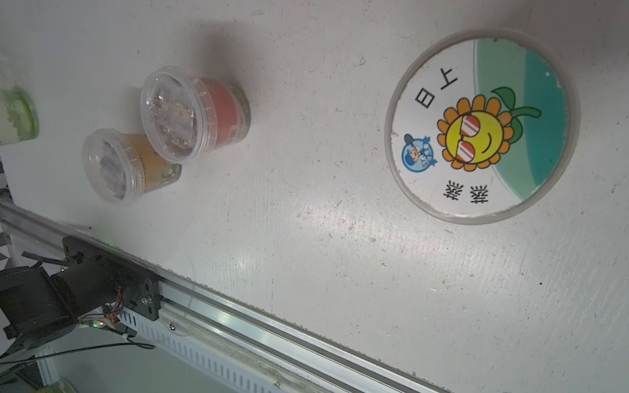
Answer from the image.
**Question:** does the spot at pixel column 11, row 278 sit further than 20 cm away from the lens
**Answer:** yes

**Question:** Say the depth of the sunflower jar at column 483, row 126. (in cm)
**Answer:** about 15.5 cm

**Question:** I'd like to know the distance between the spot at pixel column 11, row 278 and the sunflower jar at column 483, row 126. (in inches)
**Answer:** about 19.0 in

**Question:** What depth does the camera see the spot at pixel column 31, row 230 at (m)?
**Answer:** about 0.546 m

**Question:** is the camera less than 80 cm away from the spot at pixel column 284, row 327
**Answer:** yes

